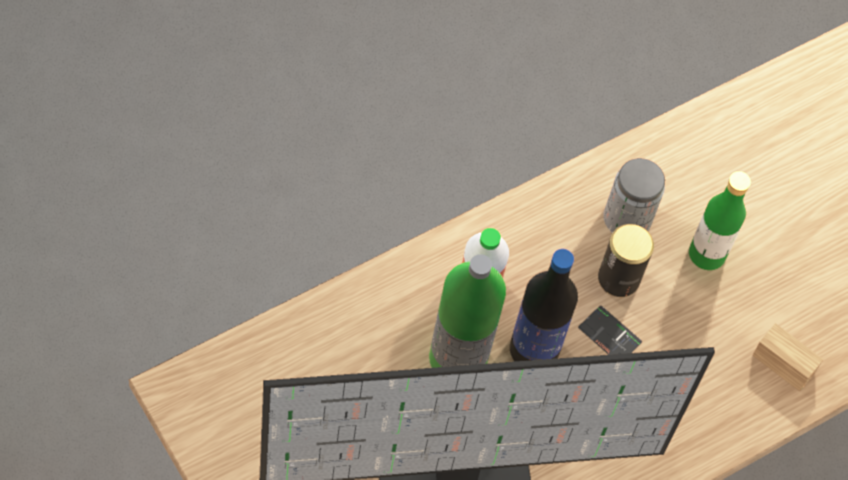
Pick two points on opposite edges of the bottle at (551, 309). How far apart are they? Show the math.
True size: about 7.5 cm
Edges: (522, 299), (572, 316)
Apparent size = sqrt((572 - 522)^2 + (316 - 299)^2) = 53 px
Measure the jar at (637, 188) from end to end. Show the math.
True size: about 10.3 cm
Edges: (626, 223), (647, 160)
Apparent size = sqrt((647 - 626)^2 + (223 - 160)^2) = 66 px
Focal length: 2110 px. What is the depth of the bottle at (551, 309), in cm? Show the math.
Distance = focal length * true size / apparent size = 2110 * 7.5 / 53 = 298.6 cm
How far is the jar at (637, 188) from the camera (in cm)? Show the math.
Distance = focal length * true size / apparent size = 2110 * 10.3 / 66 = 329.3 cm
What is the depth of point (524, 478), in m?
3.046
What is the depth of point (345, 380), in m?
2.608
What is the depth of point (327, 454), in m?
2.823
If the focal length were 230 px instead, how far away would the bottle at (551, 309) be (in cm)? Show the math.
Distance = focal length * true size / apparent size = 230 * 7.5 / 53 = 32.5 cm
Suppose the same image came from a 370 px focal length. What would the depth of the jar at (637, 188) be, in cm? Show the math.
Distance = focal length * true size / apparent size = 370 * 10.3 / 66 = 57.7 cm
